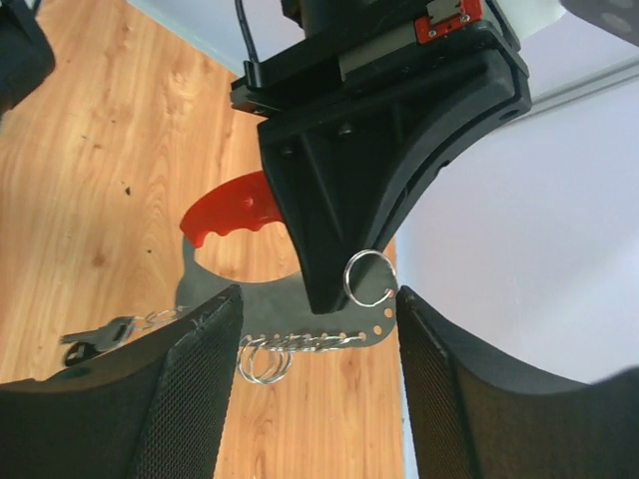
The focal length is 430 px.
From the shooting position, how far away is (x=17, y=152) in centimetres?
43.2

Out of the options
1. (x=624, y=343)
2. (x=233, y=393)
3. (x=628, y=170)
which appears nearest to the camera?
(x=233, y=393)

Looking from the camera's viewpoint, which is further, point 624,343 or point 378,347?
point 378,347

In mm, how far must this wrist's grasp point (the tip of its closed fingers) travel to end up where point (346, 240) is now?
35

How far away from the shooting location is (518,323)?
0.744 meters

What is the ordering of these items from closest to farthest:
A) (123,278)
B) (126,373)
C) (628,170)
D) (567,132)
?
(126,373), (123,278), (628,170), (567,132)

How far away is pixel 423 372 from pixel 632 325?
0.709 meters

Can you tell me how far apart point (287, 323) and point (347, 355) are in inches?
22.21

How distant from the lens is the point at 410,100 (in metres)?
0.146

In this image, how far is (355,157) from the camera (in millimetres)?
170

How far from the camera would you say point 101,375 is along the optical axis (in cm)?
7.2

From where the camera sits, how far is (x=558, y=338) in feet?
2.284

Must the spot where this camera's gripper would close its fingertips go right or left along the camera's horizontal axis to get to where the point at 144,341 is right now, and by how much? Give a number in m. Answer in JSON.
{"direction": "left", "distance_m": 0.037}

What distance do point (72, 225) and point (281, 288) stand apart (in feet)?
1.135

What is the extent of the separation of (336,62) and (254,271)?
1.630 ft

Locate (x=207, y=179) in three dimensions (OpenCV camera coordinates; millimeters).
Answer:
(-154, -83, 597)

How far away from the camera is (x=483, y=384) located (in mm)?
63

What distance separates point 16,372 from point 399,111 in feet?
1.372

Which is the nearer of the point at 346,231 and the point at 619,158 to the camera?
the point at 346,231

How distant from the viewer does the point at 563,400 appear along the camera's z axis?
42 millimetres

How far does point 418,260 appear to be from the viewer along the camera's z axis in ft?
2.996

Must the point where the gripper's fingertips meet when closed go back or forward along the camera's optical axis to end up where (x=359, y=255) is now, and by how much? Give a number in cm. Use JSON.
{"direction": "forward", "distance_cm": 2.4}

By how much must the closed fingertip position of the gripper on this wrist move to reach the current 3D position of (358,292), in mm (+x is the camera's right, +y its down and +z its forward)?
(17, 4, 32)

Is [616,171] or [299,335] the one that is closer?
[299,335]

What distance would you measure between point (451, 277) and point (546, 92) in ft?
1.303

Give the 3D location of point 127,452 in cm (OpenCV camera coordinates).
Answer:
(-3.0, 3.3, 6.7)

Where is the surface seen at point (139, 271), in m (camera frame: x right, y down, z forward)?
(-0.205, 0.037, 0.496)
